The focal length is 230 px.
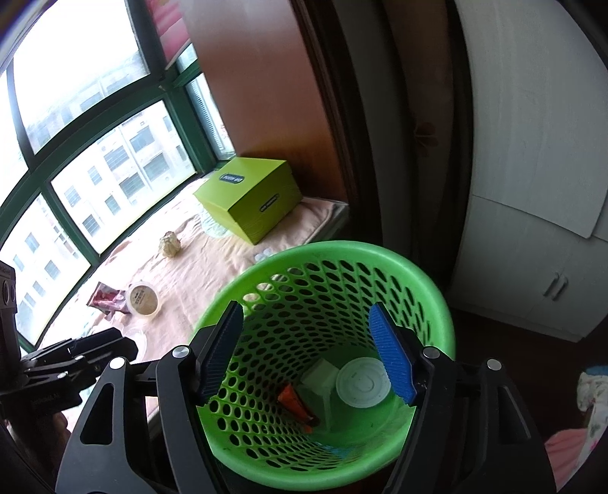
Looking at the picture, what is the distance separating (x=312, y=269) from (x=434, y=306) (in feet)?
0.554

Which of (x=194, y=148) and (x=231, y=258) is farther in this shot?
(x=194, y=148)

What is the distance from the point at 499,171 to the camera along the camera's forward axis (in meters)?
0.352

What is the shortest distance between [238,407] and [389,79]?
66.5 cm

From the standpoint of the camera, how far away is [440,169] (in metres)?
0.547

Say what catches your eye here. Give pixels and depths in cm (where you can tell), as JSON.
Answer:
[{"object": "orange-red wrapper", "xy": [296, 402], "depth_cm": 27.7}, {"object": "lime-green box", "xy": [250, 197], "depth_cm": 37.3}, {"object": "green mesh basket", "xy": [342, 250]}, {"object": "white lid", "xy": [363, 382], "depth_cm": 34.4}]

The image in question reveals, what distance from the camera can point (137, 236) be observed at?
0.664 metres

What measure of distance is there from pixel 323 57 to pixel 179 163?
821 mm

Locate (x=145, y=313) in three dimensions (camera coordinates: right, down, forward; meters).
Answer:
(-0.294, 0.124, 0.343)

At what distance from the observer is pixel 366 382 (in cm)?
34.2

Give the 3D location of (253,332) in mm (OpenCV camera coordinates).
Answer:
(-73, 122, 308)

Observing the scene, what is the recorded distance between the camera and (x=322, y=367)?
379 mm

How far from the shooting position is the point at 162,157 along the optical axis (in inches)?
30.73

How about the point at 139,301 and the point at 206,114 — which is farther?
the point at 206,114

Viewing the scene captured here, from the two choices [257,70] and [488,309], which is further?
[488,309]

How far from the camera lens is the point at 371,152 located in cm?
40.7

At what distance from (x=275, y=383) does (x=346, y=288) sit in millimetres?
197

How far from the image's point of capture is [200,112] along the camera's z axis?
2.537 ft
